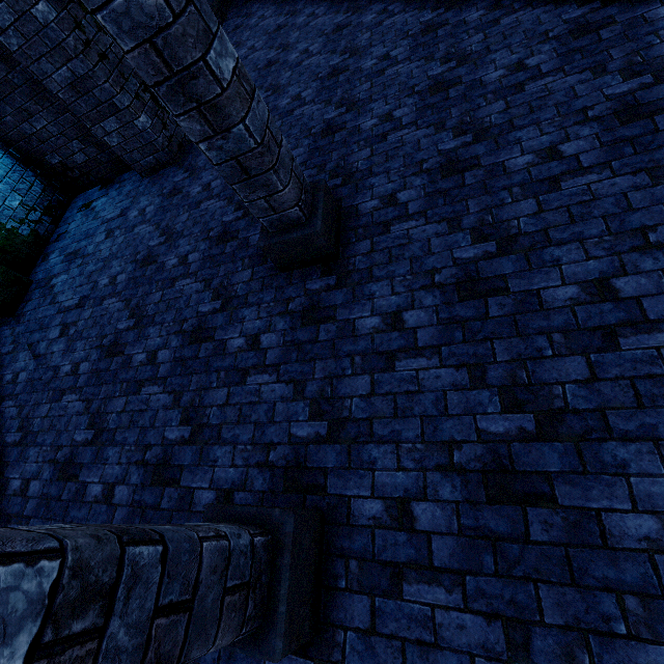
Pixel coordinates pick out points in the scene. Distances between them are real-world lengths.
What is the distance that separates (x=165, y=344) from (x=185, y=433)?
1263mm

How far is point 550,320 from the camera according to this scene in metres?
2.43

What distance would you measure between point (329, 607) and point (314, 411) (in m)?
1.33

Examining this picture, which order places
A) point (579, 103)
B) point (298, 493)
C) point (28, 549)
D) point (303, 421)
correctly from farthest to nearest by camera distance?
point (579, 103) > point (303, 421) > point (298, 493) > point (28, 549)

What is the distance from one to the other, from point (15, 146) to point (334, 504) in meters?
9.22

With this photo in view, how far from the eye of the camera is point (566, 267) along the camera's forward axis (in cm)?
255

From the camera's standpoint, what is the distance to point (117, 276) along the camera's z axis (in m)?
5.30

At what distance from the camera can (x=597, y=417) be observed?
2.07 metres

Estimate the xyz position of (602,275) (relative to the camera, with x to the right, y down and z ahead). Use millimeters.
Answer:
(1968, -412, 2418)

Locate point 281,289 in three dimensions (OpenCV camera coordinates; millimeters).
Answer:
(-558, -466, 3682)

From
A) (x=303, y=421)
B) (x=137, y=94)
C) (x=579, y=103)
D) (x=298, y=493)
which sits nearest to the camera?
(x=298, y=493)

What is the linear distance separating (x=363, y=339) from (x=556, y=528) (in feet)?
5.96

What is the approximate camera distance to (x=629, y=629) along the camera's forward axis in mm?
1649

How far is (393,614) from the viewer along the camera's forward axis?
80.4 inches

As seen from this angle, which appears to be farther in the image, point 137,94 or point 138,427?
point 137,94

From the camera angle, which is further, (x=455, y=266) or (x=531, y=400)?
(x=455, y=266)

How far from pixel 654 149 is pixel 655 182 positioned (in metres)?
0.35

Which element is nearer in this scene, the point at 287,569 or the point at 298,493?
the point at 287,569

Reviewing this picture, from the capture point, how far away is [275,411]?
3025 millimetres

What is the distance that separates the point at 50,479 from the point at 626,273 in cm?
594

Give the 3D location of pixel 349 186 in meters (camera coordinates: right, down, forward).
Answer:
(0.21, -1.75, 4.00)

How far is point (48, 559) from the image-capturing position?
1010mm

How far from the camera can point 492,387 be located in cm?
238
